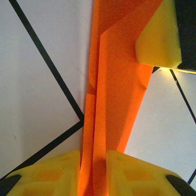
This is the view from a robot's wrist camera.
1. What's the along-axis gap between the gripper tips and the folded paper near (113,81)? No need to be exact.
approximately 3 cm
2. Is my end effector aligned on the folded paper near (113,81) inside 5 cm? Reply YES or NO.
YES
